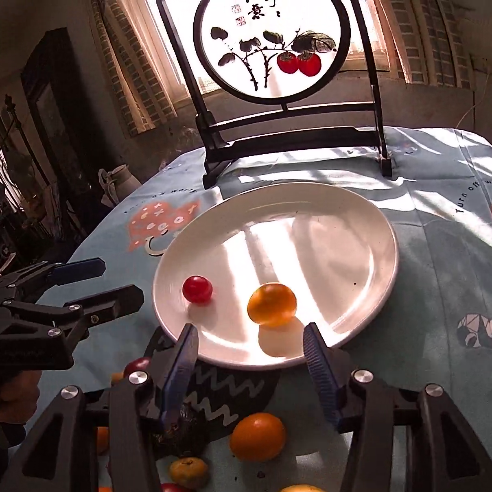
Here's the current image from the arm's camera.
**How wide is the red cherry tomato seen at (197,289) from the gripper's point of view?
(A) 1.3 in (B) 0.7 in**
A

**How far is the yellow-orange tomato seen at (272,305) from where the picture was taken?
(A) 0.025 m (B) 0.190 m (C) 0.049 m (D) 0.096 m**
B

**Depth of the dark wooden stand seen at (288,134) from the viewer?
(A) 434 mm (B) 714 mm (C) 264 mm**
A

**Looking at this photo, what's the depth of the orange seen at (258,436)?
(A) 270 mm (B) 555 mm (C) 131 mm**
C

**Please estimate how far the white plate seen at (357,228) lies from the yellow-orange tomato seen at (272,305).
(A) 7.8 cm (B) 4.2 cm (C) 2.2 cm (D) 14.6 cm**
D

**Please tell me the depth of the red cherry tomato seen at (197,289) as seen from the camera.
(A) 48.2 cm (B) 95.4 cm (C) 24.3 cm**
C

